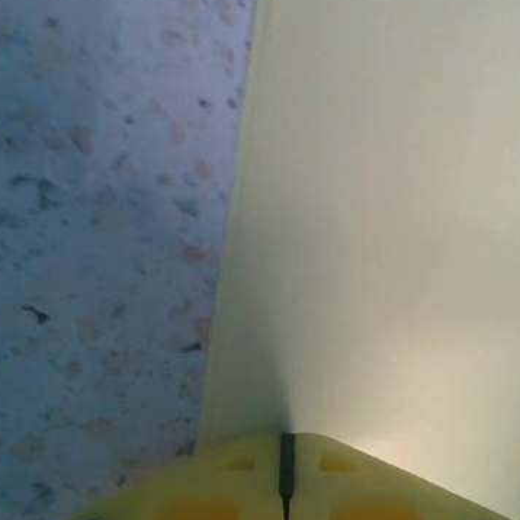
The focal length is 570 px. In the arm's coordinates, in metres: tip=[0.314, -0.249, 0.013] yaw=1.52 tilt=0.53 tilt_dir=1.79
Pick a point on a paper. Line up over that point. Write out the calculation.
Paper: at (469, 119)
Going straight down, the gripper lands at: (279, 453)
Gap right in the image ~ 0.033 m
Gap up in the image ~ 0.054 m
Image right, in the arm's axes = (cos(yaw), sin(yaw)) = (cos(1.52), sin(1.52)) = (0.051, 0.999)
Image up, in the arm's axes = (-sin(yaw), cos(yaw)) = (-0.999, 0.051)
Move = gap right * image right + gap up * image up = 0.033 * (0.051, 0.999) + 0.054 * (-0.999, 0.051) = (-0.052, 0.036) m
New position = tip + move = (0.314, -0.249) + (-0.052, 0.036) = (0.262, -0.213) m
Distance to move = sqrt((-0.052)**2 + 0.036**2) = 0.063 m
Lined up before moving (within 0.02 m)? 0.063 >= 0.02, so no
